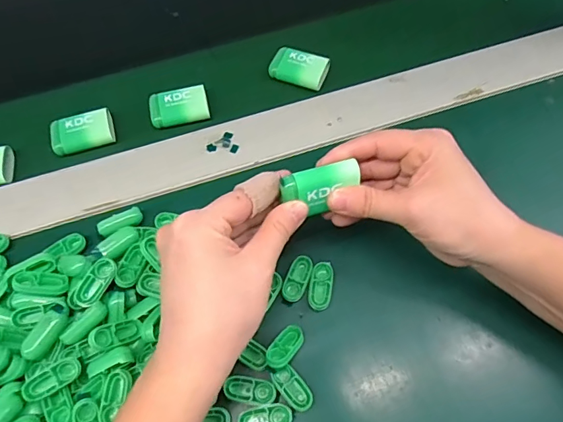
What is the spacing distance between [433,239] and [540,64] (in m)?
0.263

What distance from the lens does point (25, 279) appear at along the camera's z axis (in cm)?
30.0

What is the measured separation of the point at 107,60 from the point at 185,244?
1.170m

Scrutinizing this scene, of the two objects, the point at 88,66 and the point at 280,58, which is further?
the point at 88,66

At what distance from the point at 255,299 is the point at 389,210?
9.7 cm

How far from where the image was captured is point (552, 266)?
249 millimetres

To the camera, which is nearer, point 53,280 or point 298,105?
point 53,280

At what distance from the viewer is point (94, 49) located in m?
1.176

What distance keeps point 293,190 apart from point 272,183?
0.51 inches

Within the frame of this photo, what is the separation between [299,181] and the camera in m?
0.269

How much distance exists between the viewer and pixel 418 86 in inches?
15.81

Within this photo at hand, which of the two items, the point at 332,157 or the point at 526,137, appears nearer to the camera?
the point at 332,157

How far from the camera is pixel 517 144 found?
0.391m

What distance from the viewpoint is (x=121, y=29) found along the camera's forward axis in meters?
1.166

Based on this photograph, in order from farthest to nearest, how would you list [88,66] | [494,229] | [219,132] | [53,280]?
[88,66] → [219,132] → [53,280] → [494,229]

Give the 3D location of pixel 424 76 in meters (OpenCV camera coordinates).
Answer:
(0.131, -0.123, 0.404)

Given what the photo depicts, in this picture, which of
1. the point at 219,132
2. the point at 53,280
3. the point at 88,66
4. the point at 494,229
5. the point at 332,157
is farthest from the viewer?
the point at 88,66

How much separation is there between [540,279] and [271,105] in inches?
10.12

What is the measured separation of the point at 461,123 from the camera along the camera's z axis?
39.8cm

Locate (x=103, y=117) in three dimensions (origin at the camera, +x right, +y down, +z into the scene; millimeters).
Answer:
(-154, -81, 382)

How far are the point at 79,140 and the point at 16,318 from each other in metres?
0.157

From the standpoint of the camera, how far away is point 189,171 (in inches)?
14.43

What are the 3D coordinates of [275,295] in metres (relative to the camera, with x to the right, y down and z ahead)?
(-0.004, 0.060, 0.314)
